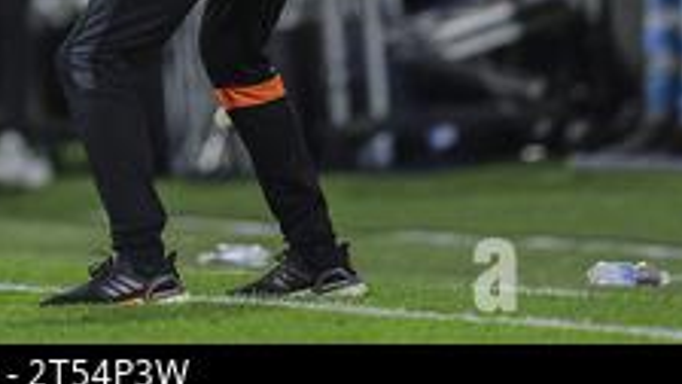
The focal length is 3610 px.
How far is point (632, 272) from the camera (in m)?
10.023
